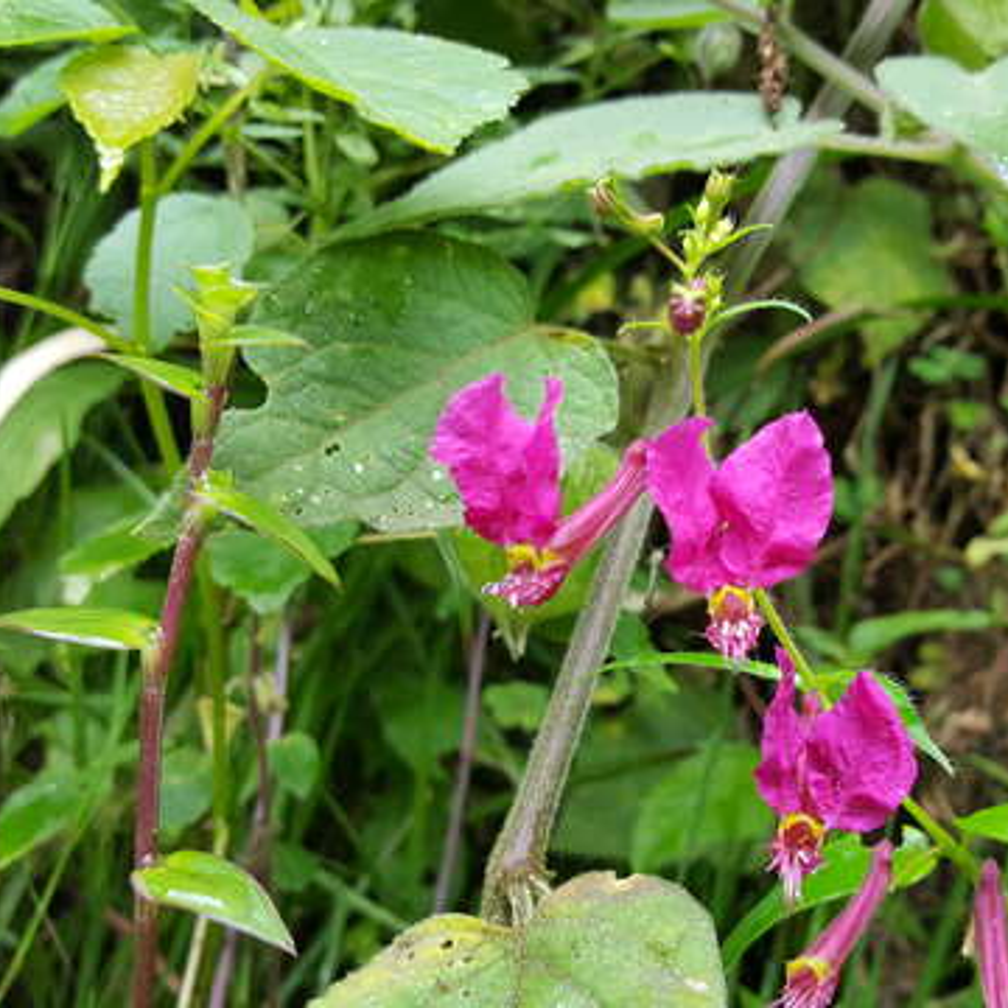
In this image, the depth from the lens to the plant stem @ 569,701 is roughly 33 centimeters.
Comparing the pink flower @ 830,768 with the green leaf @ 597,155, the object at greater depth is the green leaf.
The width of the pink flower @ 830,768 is 2 centimeters.
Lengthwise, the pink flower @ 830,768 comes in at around 3 centimeters.
